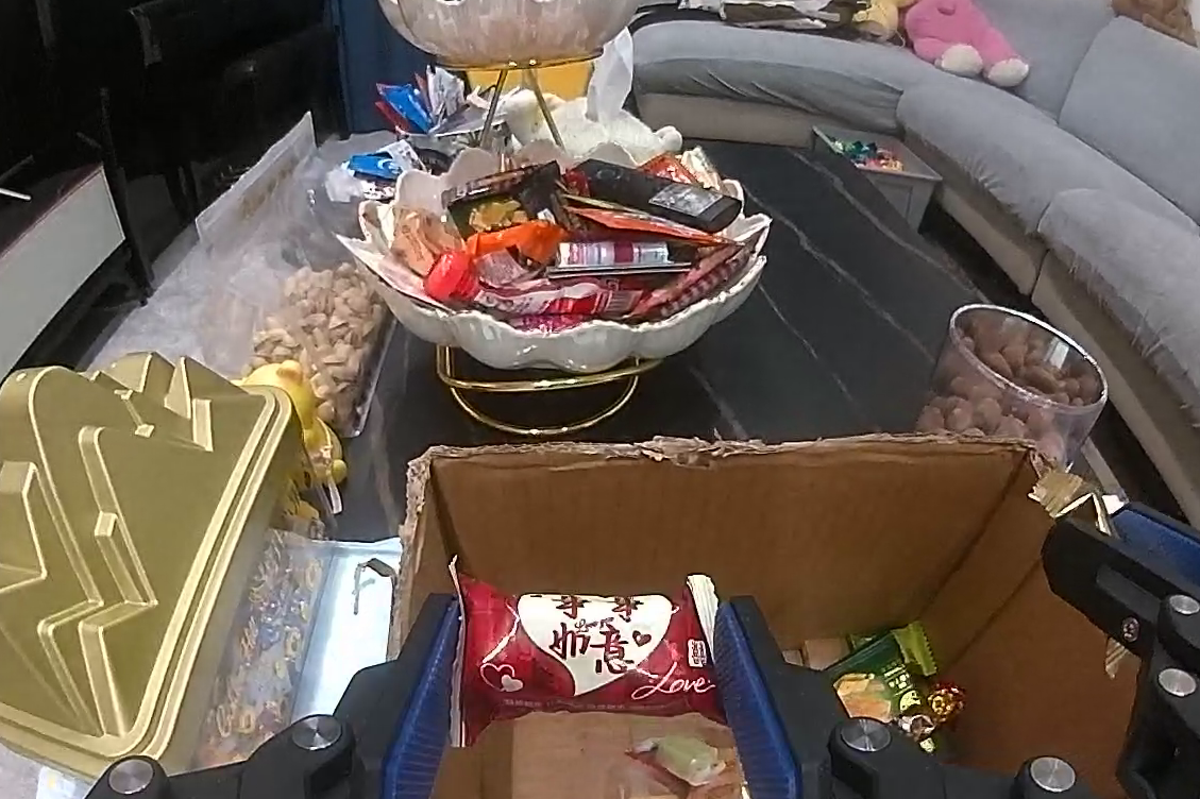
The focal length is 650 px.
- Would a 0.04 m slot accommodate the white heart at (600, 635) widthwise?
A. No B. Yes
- B
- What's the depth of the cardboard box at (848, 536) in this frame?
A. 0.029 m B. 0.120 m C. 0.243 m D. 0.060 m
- C
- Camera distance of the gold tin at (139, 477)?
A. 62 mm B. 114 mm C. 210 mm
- C
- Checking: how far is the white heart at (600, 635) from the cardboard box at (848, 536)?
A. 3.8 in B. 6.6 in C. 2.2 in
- B
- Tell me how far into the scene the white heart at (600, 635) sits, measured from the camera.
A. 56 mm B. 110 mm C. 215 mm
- B
